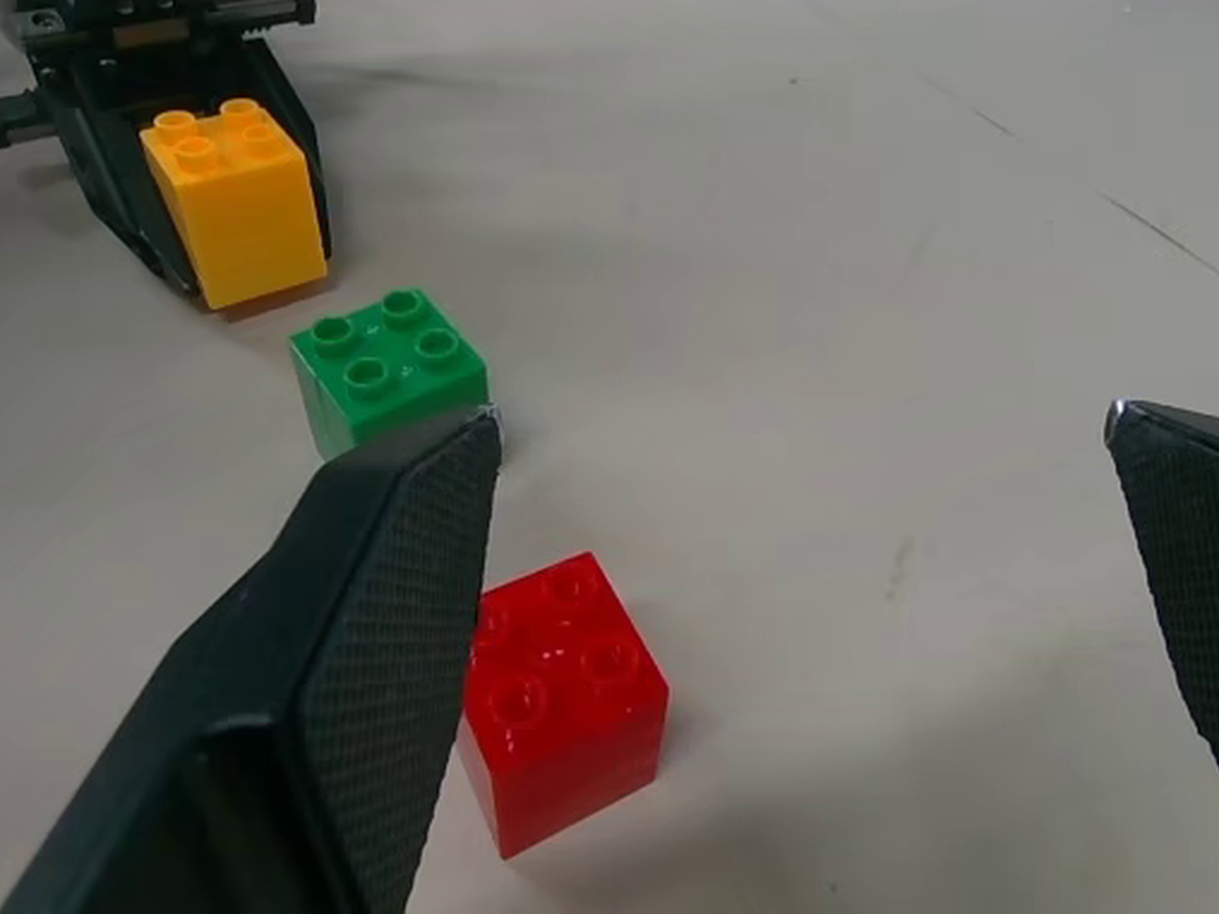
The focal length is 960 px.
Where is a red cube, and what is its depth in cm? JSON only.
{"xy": [560, 701], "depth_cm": 14.5}
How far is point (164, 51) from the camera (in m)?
0.26
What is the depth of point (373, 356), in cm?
19.8
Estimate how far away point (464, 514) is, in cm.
8.8
